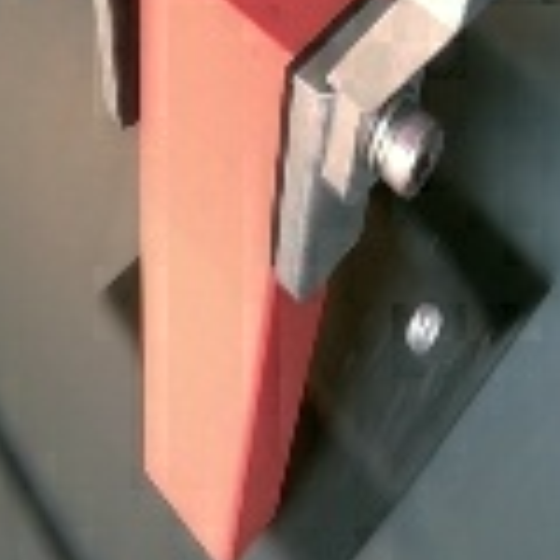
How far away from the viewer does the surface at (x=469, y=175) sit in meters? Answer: 0.248 meters from the camera.
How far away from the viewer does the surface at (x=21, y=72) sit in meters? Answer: 0.342 meters from the camera.
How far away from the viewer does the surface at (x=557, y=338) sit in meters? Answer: 0.240 meters from the camera.
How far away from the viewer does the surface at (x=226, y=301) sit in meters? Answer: 0.159 meters from the camera.
